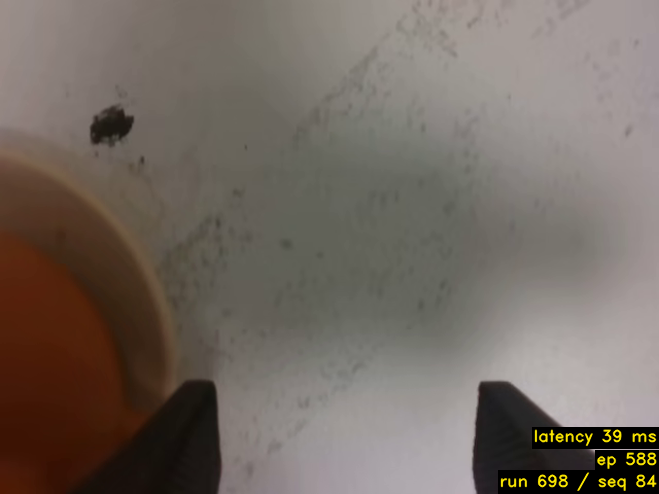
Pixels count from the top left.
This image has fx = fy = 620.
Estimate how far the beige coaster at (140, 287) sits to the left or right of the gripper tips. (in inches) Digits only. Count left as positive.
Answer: 2.3
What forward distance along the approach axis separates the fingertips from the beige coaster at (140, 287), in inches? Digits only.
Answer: 2.3
